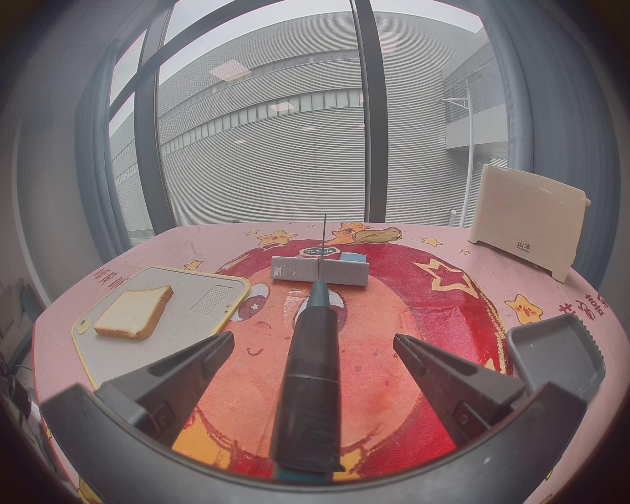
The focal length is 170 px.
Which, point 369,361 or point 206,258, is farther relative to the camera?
point 206,258

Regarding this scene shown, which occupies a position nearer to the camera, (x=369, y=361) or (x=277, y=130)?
(x=369, y=361)

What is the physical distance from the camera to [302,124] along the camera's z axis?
2.281ft

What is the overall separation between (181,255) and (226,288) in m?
0.21

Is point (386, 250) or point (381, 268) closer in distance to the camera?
point (381, 268)

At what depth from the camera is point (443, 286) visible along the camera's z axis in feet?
0.58

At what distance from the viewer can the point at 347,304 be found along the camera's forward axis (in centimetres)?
17.0

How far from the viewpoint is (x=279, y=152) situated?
0.78 metres

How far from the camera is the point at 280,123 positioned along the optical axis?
2.327ft

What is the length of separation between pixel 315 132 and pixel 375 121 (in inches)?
11.74

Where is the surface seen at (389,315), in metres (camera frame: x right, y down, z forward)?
(0.072, 0.061, 0.151)

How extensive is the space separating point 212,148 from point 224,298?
41.43 inches

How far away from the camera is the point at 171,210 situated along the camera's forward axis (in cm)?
110.4

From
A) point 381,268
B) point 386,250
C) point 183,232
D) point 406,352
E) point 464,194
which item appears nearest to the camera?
point 406,352

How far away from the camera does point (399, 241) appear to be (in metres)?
0.31

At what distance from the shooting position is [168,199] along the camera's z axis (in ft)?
3.48

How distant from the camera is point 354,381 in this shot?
0.10 metres

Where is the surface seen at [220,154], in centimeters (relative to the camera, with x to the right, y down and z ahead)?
(-53.8, -56.4, 83.7)

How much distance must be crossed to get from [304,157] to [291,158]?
0.07m

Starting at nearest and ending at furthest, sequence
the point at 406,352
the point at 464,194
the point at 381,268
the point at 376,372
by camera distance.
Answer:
the point at 406,352
the point at 376,372
the point at 381,268
the point at 464,194

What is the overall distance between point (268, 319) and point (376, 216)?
626 mm

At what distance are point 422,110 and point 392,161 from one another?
278 mm

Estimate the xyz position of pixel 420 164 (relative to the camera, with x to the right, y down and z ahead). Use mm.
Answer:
(464, -385, 628)
